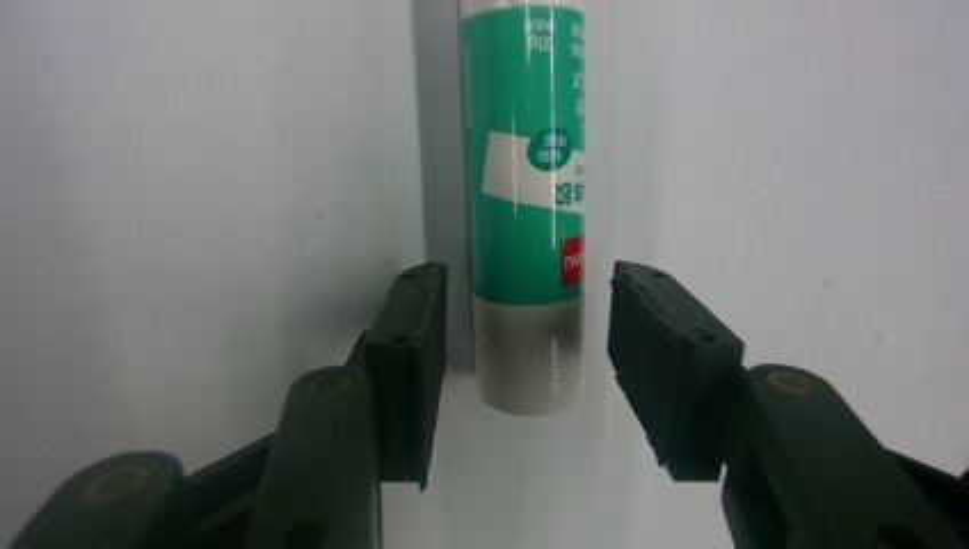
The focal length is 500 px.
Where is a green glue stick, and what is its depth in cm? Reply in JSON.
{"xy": [522, 35], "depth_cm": 8.9}
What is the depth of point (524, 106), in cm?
9.2
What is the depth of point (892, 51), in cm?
17.0
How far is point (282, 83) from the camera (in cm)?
9.7
